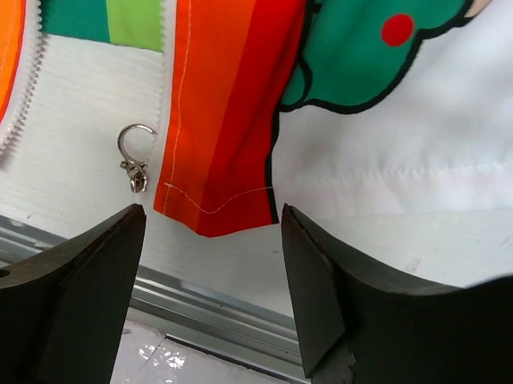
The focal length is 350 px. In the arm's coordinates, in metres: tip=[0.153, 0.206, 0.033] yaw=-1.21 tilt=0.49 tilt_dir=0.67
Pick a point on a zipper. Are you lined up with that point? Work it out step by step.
Zipper: pixel (29, 58)
Going straight down, the gripper lands at: (219, 194)
Offset right in the picture ≈ -0.087 m
Offset up in the picture ≈ 0.059 m
Picture right, in the arm's axes = (cos(yaw), sin(yaw)) = (cos(-1.21), sin(-1.21)) = (0.353, -0.936)
Picture up, in the arm's axes = (-sin(yaw), cos(yaw)) = (0.936, 0.353)
Move = offset right · picture right + offset up · picture up = -0.087 · (0.353, -0.936) + 0.059 · (0.936, 0.353) = (0.025, 0.102) m
Goal = tip + move = (0.153, 0.206) + (0.025, 0.102) = (0.178, 0.308) m
Length of the move = √(0.025² + 0.102²) = 0.105 m
Lined up (within 0.02 m)? 0.105 ≥ 0.02, so no
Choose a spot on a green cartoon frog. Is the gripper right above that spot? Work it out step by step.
Green cartoon frog: pixel (371, 21)
Going straight down, the gripper lands at: (219, 194)
Offset right in the picture ≈ 0.056 m
Offset up in the picture ≈ 0.076 m
Picture right, in the arm's axes = (cos(yaw), sin(yaw)) = (cos(-1.21), sin(-1.21)) = (0.353, -0.936)
Picture up, in the arm's axes = (-sin(yaw), cos(yaw)) = (0.936, 0.353)
Move = offset right · picture right + offset up · picture up = 0.056 · (0.353, -0.936) + 0.076 · (0.936, 0.353) = (0.091, -0.026) m
Goal = tip + move = (0.153, 0.206) + (0.091, -0.026) = (0.244, 0.180) m
Length of the move = √(0.091² + (-0.026)²) = 0.095 m
Lined up (within 0.02 m)? 0.095 ≥ 0.02, so no
